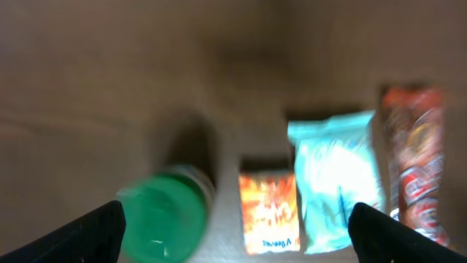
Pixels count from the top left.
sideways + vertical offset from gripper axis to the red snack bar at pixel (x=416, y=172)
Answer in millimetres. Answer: 173 millimetres to the right, then 60 millimetres down
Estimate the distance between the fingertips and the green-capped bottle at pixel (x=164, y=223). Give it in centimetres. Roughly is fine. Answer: 9 centimetres
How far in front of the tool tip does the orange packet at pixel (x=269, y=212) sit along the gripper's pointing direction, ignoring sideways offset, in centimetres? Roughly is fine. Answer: 9 centimetres
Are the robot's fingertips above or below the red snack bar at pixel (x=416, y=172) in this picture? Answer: below
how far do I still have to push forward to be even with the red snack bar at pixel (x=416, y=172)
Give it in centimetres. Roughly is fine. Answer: 11 centimetres
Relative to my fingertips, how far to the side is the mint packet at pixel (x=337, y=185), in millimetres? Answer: 97 millimetres to the right
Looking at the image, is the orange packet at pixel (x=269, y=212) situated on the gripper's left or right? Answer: right
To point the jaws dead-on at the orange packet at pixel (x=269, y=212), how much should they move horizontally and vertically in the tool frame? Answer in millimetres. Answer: 32 millimetres to the right, then 89 millimetres down
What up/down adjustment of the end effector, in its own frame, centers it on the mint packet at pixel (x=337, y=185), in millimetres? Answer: 71 millimetres down
